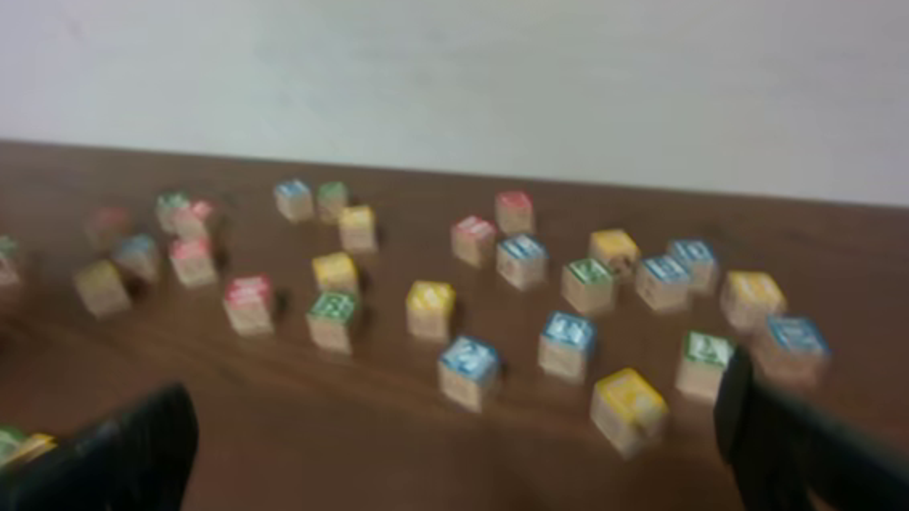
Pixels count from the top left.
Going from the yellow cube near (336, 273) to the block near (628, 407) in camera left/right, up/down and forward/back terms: 0.197 m right, 0.069 m down and 0.126 m back.
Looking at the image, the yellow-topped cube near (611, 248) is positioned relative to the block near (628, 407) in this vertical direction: up.
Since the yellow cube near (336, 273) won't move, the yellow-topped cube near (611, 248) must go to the left in the image to meet it.
